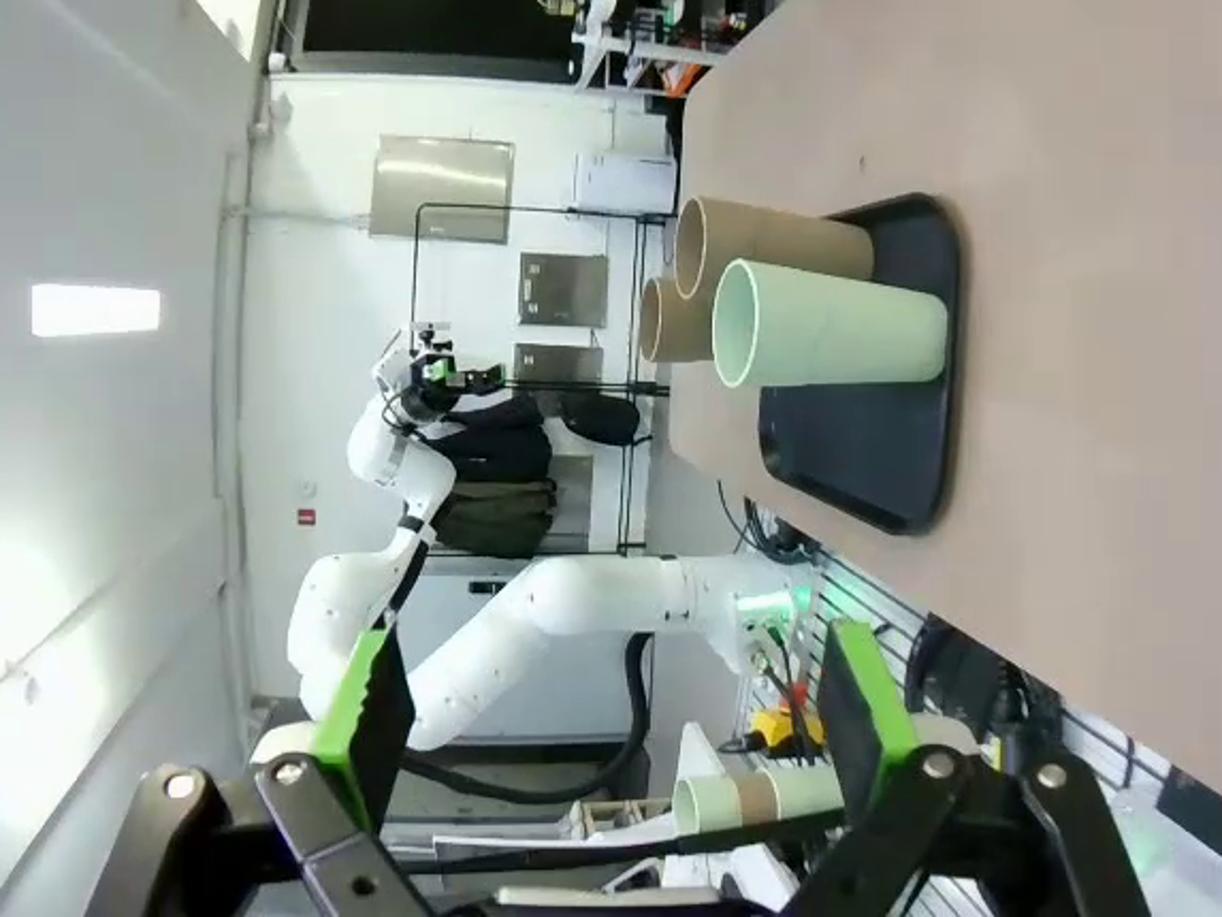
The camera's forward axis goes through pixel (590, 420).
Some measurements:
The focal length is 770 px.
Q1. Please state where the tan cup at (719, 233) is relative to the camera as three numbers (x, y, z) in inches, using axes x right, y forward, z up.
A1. (3.8, 22.8, 6.1)

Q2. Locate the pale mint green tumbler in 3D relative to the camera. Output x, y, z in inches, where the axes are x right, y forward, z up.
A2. (4.9, 18.8, 2.6)

